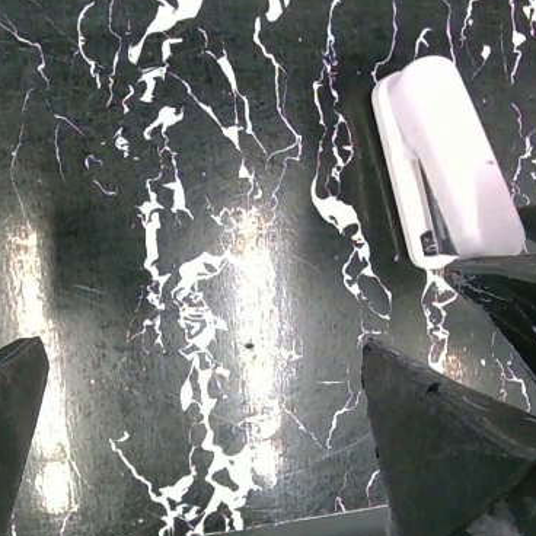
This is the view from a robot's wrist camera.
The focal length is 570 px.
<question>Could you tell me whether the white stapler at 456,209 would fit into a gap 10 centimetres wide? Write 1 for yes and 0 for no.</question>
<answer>1</answer>
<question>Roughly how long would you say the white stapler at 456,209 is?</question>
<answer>The physical length of the white stapler at 456,209 comes to roughly 9.3 centimetres.</answer>
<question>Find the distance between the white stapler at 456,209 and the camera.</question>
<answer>The white stapler at 456,209 appears at a camera distance of 25.7 centimetres.</answer>
